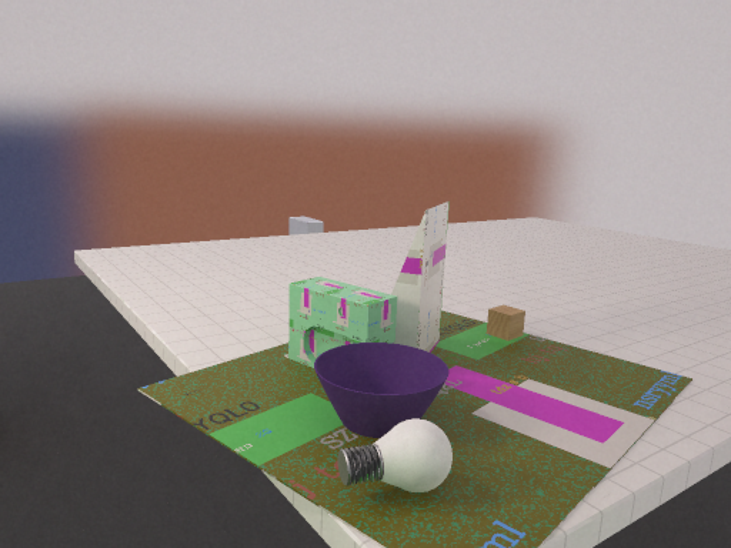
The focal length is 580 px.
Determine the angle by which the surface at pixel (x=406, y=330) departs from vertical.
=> 0°
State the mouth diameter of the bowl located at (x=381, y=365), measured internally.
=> 4.6 inches
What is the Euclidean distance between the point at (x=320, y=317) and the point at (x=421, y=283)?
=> 4.5 inches
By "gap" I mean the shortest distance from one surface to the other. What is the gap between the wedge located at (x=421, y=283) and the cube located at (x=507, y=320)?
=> 3.1 inches
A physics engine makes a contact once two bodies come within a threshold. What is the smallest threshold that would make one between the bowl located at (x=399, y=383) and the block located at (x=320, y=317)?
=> 0.2 inches
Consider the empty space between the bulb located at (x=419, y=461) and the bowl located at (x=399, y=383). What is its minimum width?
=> 1.0 inches
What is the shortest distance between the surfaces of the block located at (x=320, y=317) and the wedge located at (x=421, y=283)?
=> 0.2 inches
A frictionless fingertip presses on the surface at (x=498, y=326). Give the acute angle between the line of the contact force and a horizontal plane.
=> 0°
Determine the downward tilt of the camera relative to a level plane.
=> 13°
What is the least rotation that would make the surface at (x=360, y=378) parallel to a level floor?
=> 63°
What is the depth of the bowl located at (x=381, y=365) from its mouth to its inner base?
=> 1.8 inches
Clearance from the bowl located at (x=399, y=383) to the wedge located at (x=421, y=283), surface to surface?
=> 2.4 inches
